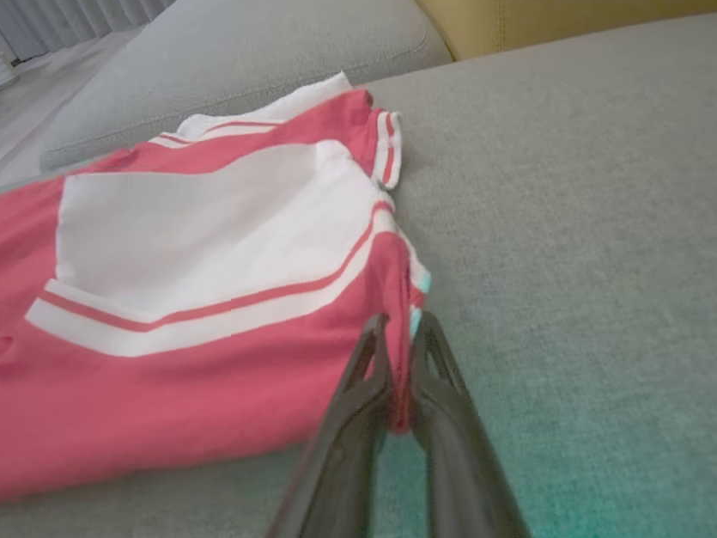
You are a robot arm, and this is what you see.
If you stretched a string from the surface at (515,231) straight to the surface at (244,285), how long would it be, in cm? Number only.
10.4

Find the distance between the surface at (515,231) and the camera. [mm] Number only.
162

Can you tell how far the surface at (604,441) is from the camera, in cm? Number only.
10.4

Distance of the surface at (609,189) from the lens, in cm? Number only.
16.8

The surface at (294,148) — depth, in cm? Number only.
20.3

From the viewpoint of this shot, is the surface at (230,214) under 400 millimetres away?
Yes

